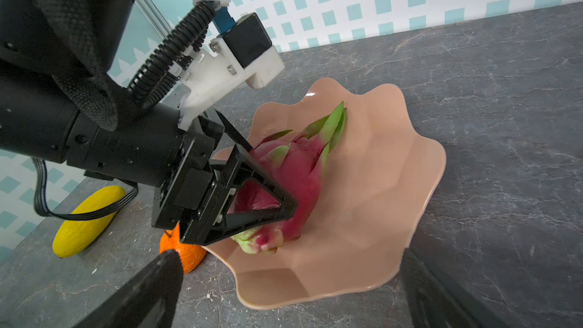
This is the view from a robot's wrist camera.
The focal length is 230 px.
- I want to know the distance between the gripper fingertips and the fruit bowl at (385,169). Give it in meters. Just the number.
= 0.184
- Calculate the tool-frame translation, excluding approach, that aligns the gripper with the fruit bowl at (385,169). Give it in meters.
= 0.103 right, 0.056 down
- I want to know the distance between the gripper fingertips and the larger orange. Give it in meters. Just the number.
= 0.227
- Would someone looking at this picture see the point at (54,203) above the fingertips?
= yes
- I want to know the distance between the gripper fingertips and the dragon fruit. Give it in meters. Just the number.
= 0.131
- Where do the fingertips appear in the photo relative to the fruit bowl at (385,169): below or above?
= below
